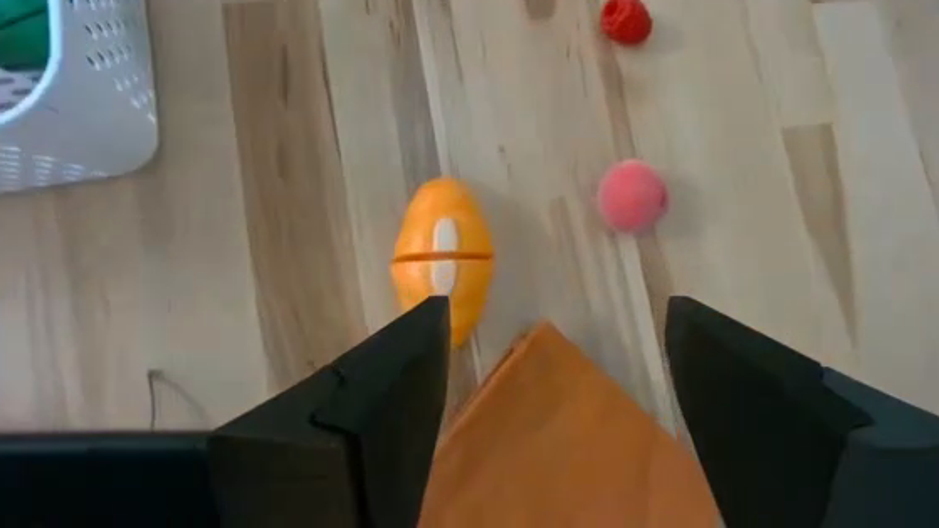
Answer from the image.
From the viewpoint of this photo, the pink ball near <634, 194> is 9.6 in away.
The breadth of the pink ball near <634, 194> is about 1.2 in.
